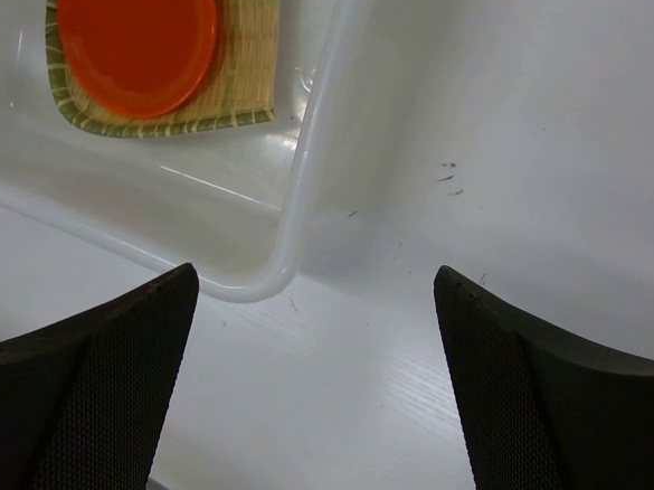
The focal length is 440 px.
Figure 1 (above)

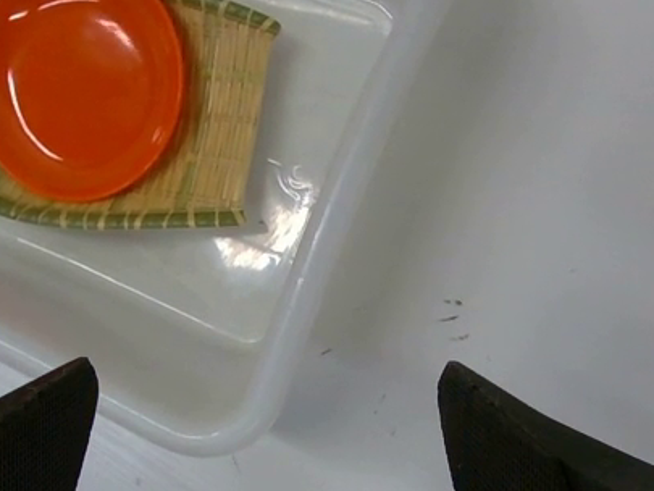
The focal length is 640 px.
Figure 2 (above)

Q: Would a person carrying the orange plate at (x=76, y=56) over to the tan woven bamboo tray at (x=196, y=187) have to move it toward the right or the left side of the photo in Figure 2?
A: right
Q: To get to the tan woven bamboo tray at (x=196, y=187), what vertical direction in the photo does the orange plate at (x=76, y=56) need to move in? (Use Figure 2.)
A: down
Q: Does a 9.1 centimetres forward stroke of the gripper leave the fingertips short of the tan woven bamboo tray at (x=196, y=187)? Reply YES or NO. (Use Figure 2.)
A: YES
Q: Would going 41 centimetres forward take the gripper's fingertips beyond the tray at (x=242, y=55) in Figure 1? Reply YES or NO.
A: YES
